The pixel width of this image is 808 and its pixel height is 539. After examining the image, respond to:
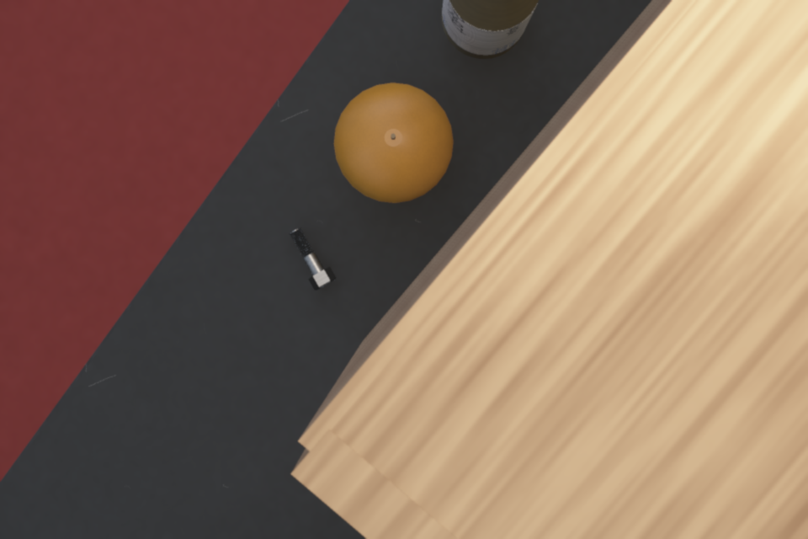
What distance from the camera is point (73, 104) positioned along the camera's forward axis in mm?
1663

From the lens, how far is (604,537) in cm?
30.7

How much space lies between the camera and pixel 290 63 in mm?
1663

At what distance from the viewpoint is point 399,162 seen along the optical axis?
73.9cm

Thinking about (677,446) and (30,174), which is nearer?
(677,446)

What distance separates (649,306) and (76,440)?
1.818ft

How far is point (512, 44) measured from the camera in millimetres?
779

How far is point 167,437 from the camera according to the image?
797mm

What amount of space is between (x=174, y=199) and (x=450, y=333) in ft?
4.555

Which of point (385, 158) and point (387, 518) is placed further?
point (385, 158)

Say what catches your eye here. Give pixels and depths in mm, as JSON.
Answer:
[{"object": "bolt", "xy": [312, 262], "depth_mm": 787}]

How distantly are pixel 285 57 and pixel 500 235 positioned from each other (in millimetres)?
1388

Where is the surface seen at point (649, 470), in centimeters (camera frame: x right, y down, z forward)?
(5.5, 4.5, 30.7)

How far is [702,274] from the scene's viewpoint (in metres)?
0.307

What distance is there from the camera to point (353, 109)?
74.9 cm

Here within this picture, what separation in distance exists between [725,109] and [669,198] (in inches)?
0.93

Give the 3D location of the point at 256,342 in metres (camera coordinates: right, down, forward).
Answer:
(-0.085, 0.042, 0.797)

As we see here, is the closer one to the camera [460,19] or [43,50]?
[460,19]
